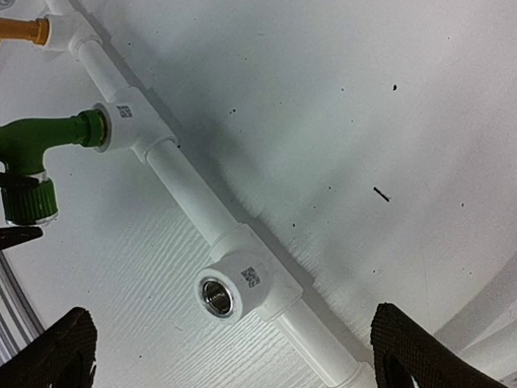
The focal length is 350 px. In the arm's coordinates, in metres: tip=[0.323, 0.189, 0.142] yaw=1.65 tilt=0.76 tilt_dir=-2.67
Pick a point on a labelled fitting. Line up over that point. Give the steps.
Labelled fitting: pixel (231, 287)
Spot straight below the gripper: (311, 270)
Offset right in the image ≈ -0.036 m
Offset up in the image ≈ -0.003 m
Image right, in the arm's axes = (cos(yaw), sin(yaw)) = (cos(1.65), sin(1.65)) = (-0.079, 0.997)
Image up, in the arm's axes = (-sin(yaw), cos(yaw)) = (-0.997, -0.079)
Move = offset right * image right + offset up * image up = -0.036 * (-0.079, 0.997) + (-0.003) * (-0.997, -0.079) = (0.006, -0.036) m
Goal = tip + move = (0.323, 0.189) + (0.006, -0.036) = (0.329, 0.153) m
Distance to move = sqrt(0.006^2 + (-0.036)^2) = 0.036 m
Lined up before the move (within 0.02 m)? 0.036 >= 0.02, so no
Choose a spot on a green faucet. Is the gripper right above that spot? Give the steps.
Green faucet: pixel (19, 143)
Spot straight below the gripper: (311, 270)
Offset right in the image ≈ -0.161 m
Offset up in the image ≈ 0.079 m
Image right, in the arm's axes = (cos(yaw), sin(yaw)) = (cos(1.65), sin(1.65)) = (-0.079, 0.997)
Image up, in the arm's axes = (-sin(yaw), cos(yaw)) = (-0.997, -0.079)
Move = offset right * image right + offset up * image up = -0.161 * (-0.079, 0.997) + 0.079 * (-0.997, -0.079) = (-0.066, -0.167) m
Goal = tip + move = (0.323, 0.189) + (-0.066, -0.167) = (0.257, 0.022) m
Distance to move = sqrt((-0.066)^2 + (-0.167)^2) = 0.180 m
Lined up (within 0.02 m)? 0.180 >= 0.02, so no
